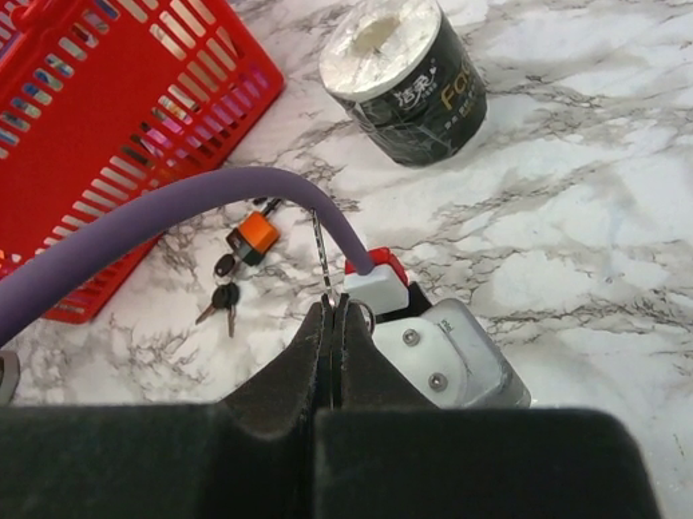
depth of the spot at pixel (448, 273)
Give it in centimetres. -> 38.7
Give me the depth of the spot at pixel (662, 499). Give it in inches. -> 10.4
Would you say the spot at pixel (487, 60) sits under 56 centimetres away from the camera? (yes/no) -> Yes.
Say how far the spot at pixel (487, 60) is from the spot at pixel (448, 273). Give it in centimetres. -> 20.0
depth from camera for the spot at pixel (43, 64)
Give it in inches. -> 17.2
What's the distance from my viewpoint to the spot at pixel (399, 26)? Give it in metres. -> 0.366
